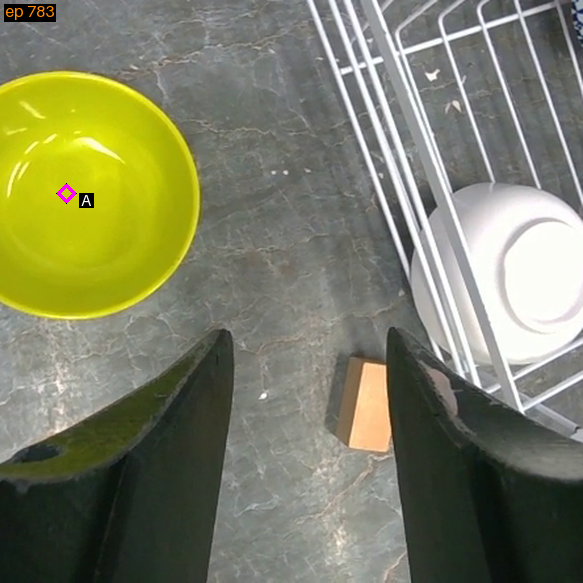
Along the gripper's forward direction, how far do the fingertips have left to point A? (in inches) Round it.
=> 5
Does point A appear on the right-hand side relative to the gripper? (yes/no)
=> No
